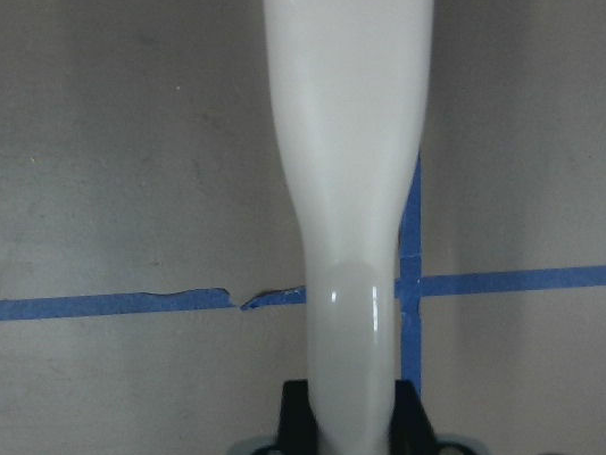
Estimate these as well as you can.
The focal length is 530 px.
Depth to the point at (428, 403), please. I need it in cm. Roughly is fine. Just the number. 26
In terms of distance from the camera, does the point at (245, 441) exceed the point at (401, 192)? Yes.
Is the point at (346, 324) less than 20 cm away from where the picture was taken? Yes.
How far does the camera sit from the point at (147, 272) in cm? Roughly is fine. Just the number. 24
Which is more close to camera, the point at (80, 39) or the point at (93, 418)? point at (80, 39)
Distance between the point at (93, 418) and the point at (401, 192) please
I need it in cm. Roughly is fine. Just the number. 21
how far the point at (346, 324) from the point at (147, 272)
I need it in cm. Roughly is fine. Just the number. 14
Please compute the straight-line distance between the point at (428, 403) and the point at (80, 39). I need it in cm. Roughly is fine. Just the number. 23
